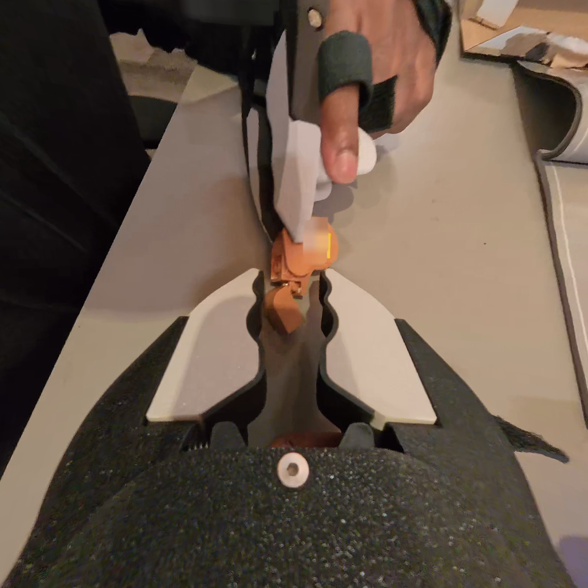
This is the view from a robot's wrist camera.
Q1. How far into the scene is the point at (x=132, y=187), counting from the camera in centimetres?
A1. 21.0 centimeters

Q2. How distant is the point at (x=314, y=24) from the point at (x=110, y=558) in centimetres?
A2. 16.9 centimeters

Q3. What depth would a depth sensor at the camera report for the point at (x=110, y=558) in centimetres?
A3. 4.0 centimeters

Q4. what depth is the point at (x=2, y=149) at
Use centimetres.
A4. 12.2 centimeters

Q5. Looking at this photo, is the point at (x=440, y=274) or the point at (x=314, y=24) farther from where the picture was taken?
A5. the point at (x=440, y=274)

Q6. hey which is further back, the point at (x=285, y=145) or the point at (x=59, y=36)
A6. the point at (x=59, y=36)

Q7. I want to know how far the point at (x=59, y=36) is from the point at (x=2, y=149). Use centimetres.
A7. 7.8 centimeters

